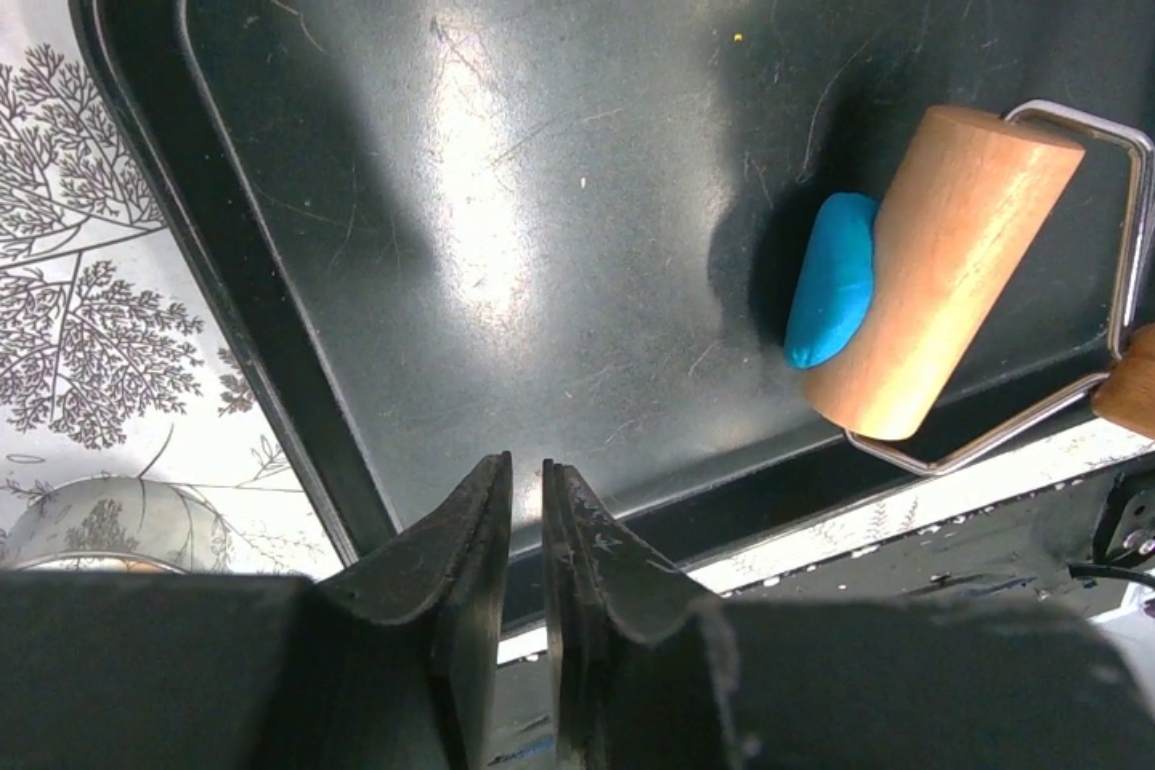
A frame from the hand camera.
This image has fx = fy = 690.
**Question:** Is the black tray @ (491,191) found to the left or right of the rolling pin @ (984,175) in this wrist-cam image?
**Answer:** Left.

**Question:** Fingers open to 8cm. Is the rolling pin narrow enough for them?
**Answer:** Yep.

